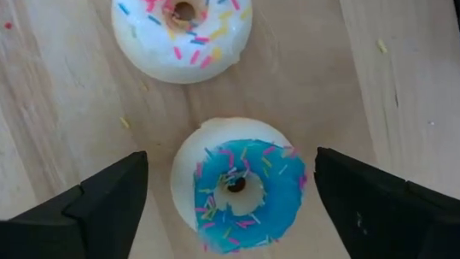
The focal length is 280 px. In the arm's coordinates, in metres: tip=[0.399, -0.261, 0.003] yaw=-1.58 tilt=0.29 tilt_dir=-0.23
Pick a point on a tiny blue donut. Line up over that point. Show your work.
Tiny blue donut: at (237, 184)
Going straight down, the gripper lands at: (229, 156)
Error right in the picture ≈ 0.003 m
Error up in the picture ≈ -0.010 m
Picture right, in the arm's axes = (cos(yaw), sin(yaw)) = (cos(-1.58), sin(-1.58)) = (-0.009, -1.000)
Picture up, in the arm's axes = (-sin(yaw), cos(yaw)) = (1.000, -0.009)
Move = error right × picture right + error up × picture up = 0.003 × (-0.009, -1.000) + (-0.010) × (1.000, -0.009) = (-0.010, -0.003) m
New position = tip + move = (0.399, -0.261) + (-0.010, -0.003) = (0.389, -0.264) m
Length of the move = √((-0.010)² + (-0.003)²) = 0.010 m
Lined up to begin with (within 0.02 m)? 0.010 < 0.02, so yes
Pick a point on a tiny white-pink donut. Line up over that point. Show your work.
Tiny white-pink donut: at (183, 14)
Going straight down, the gripper lands at: (229, 156)
Error right in the picture ≈ -0.017 m
Error up in the picture ≈ 0.052 m
Picture right, in the arm's axes = (cos(yaw), sin(yaw)) = (cos(-1.58), sin(-1.58)) = (-0.009, -1.000)
Picture up, in the arm's axes = (-sin(yaw), cos(yaw)) = (1.000, -0.009)
Move = error right × picture right + error up × picture up = -0.017 × (-0.009, -1.000) + 0.052 × (1.000, -0.009) = (0.052, 0.017) m
New position = tip + move = (0.399, -0.261) + (0.052, 0.017) = (0.451, -0.244) m
Length of the move = √(0.052² + 0.017²) = 0.055 m
Lined up to begin with (within 0.02 m)? 0.055 ≥ 0.02, so no
